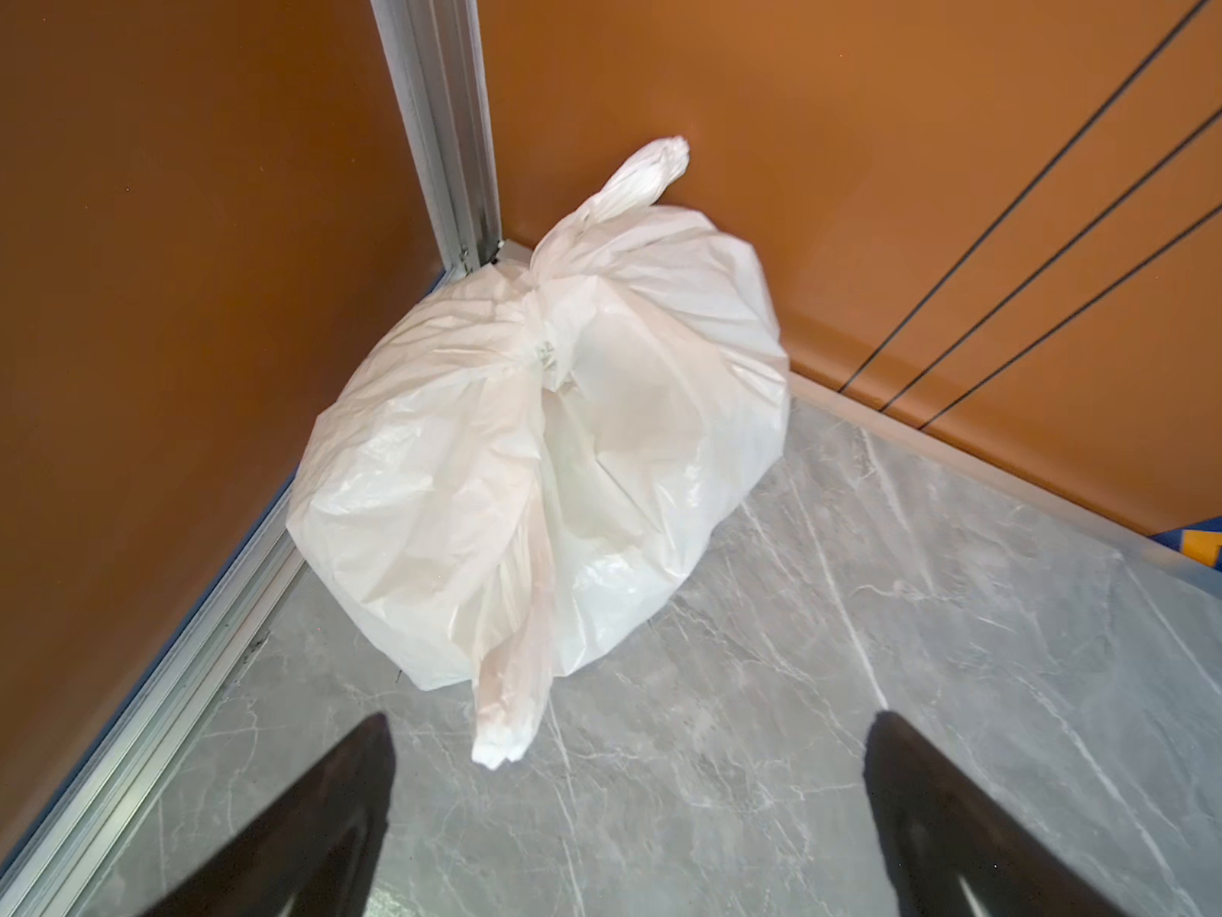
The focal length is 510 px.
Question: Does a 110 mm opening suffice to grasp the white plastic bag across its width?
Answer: no

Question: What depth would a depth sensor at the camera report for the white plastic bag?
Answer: It's 250 mm away.

